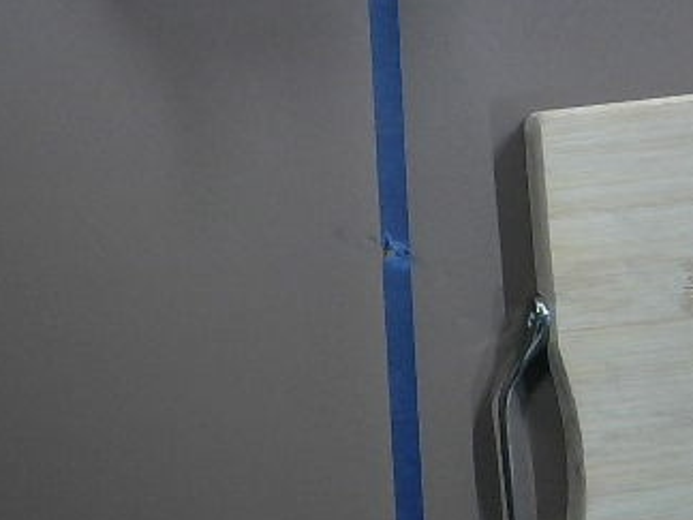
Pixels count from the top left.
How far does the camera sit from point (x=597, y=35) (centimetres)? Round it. 34 cm
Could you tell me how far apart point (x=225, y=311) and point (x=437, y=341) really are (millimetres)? 73 mm
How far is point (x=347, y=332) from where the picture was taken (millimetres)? 338 mm
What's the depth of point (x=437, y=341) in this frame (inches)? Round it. 13 in
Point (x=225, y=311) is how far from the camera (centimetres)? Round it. 33 cm
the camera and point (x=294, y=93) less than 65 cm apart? yes
